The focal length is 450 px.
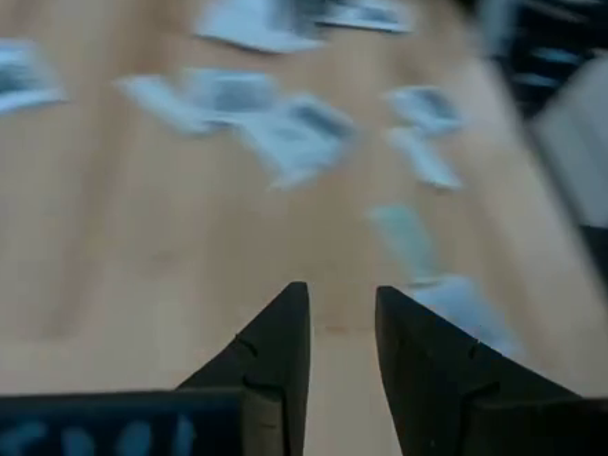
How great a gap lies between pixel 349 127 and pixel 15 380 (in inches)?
9.50

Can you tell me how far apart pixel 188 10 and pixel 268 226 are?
0.657 ft

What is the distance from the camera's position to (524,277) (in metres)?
0.284

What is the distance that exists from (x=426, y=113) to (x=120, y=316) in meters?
0.271

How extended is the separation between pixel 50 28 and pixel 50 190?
13.0 centimetres

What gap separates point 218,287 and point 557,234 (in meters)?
0.249

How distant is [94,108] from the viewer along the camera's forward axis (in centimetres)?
25.3

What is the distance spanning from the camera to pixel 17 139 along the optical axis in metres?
0.226

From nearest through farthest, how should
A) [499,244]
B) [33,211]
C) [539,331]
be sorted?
[33,211], [539,331], [499,244]

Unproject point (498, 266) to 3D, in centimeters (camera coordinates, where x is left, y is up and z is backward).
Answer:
(-12.3, -2.5, -28.2)

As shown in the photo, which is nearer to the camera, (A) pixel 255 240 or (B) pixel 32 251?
(B) pixel 32 251

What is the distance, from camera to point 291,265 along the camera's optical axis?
23.5 centimetres

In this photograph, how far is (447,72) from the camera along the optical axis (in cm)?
40.7

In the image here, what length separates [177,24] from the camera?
1.055 feet

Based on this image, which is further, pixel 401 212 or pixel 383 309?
pixel 401 212

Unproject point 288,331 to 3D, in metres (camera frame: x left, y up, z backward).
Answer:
(0.003, -0.018, -0.079)

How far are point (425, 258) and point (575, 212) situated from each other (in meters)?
0.163

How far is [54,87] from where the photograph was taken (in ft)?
0.824

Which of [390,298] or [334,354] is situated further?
[334,354]

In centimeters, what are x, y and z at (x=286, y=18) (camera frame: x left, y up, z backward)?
(1.5, 17.5, -37.0)

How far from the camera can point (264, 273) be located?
0.744 feet

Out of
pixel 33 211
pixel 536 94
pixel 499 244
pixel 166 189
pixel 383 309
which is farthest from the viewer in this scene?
pixel 536 94

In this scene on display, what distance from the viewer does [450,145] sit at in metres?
0.342
